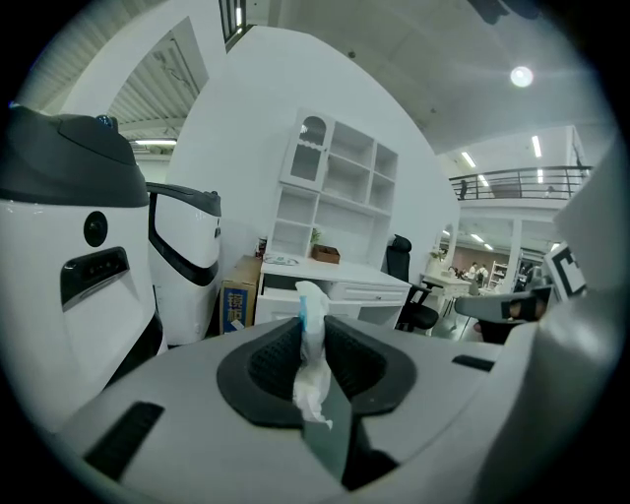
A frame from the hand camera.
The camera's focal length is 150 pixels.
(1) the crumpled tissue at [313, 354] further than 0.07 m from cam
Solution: yes
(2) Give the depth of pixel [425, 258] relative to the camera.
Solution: about 1.79 m
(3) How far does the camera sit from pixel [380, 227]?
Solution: about 1.33 m
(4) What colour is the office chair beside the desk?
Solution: The office chair is black.
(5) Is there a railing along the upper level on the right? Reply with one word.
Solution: Yes
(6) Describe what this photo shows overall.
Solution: A wide fisheye view shows a bright indoor space with white walls, where a gripper in the foreground holds a crumpled, tissue-like item. Behind it are a desk with a shelving unit and an office chair, with large rounded machines on the left. On the right, the space opens out to a railed upper level and people in the distance.
